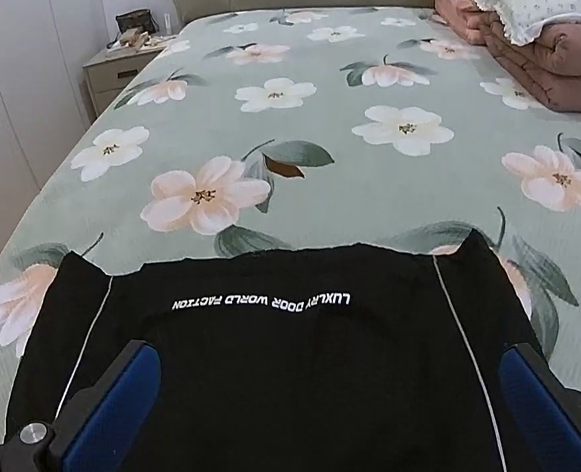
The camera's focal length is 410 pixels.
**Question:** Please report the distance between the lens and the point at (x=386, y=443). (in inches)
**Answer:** 12

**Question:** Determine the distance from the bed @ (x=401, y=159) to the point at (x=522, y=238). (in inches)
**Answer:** 10

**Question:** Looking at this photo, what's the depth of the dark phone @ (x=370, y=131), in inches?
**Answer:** dark phone not found

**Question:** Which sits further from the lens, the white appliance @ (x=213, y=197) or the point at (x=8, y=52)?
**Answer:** white appliance not visible

